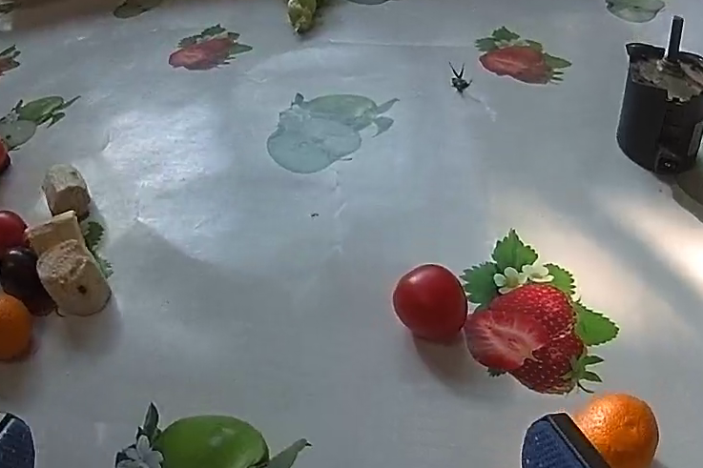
Would light from a torch held at the small orange seen at (618,423) have to travel left or right across the picture to reach the red tomato seen at (427,298)? -> left
From this camera angle, which side of the red tomato seen at (427,298) should you avoid searching to find the small orange seen at (618,423): left or right? -> left
